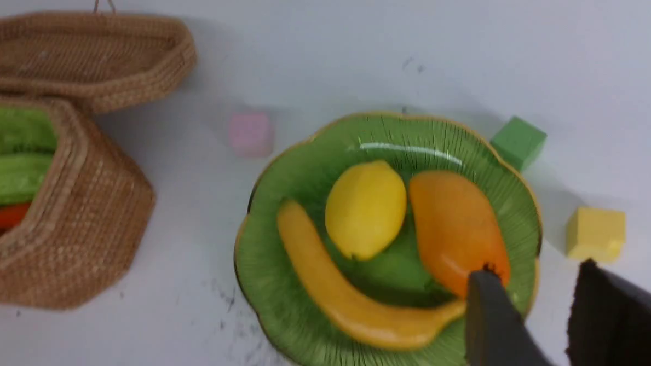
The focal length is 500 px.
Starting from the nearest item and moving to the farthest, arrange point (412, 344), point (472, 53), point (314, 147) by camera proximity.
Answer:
point (412, 344)
point (314, 147)
point (472, 53)

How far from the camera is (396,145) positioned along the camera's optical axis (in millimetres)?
454

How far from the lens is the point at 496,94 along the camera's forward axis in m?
0.486

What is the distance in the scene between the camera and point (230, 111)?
0.543 metres

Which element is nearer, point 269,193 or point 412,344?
point 412,344

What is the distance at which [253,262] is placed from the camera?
432 mm

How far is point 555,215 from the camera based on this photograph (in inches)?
16.70

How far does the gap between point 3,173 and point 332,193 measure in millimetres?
291

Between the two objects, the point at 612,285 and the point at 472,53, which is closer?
the point at 612,285

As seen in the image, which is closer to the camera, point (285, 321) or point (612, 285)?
point (612, 285)

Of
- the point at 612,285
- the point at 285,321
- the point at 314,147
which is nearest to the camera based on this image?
the point at 612,285

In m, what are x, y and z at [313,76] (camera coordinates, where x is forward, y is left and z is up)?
(0.541, 0.013, 0.116)

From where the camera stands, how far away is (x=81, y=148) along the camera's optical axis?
403mm

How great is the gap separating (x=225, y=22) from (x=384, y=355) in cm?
43.0

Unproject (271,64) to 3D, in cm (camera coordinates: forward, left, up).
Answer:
(56.0, 6.1, 13.3)

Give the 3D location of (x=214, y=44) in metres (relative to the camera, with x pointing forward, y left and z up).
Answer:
(0.592, 0.130, 0.163)

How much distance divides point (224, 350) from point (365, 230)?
6.52 inches

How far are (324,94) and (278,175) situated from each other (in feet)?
0.395

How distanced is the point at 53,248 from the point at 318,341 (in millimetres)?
216

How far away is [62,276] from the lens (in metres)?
0.418

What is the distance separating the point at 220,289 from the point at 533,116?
335 millimetres

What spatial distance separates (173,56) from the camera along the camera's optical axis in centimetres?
49.8

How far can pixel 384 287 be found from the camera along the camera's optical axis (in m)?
0.423
